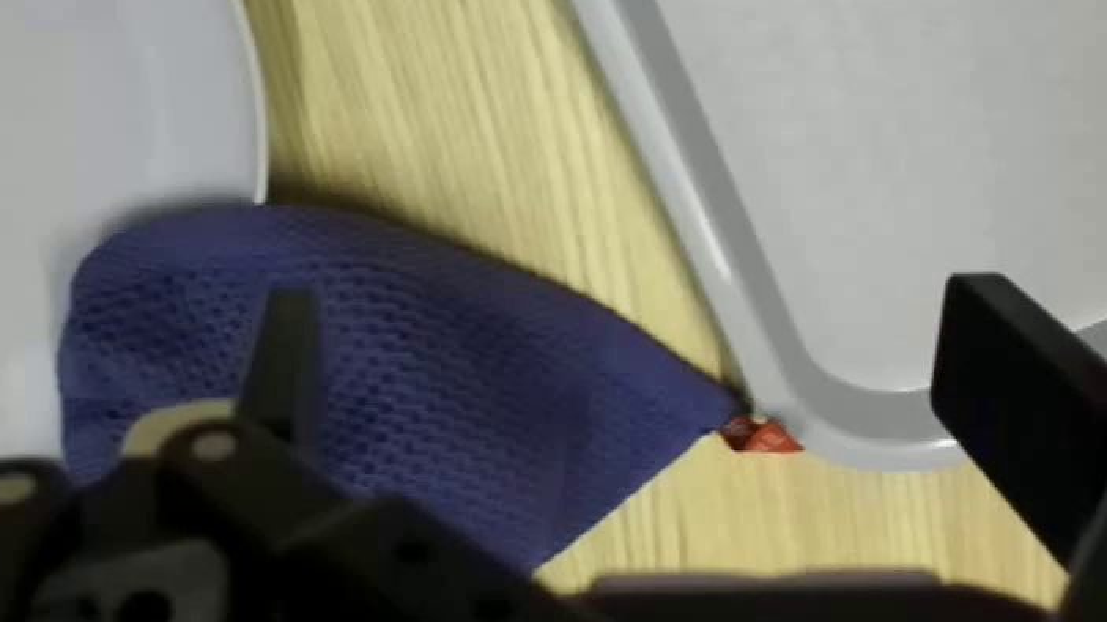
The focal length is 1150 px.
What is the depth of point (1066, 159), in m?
0.330
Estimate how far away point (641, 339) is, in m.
0.353
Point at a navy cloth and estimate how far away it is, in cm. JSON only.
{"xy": [510, 408], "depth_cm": 31.9}
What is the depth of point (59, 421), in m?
0.360
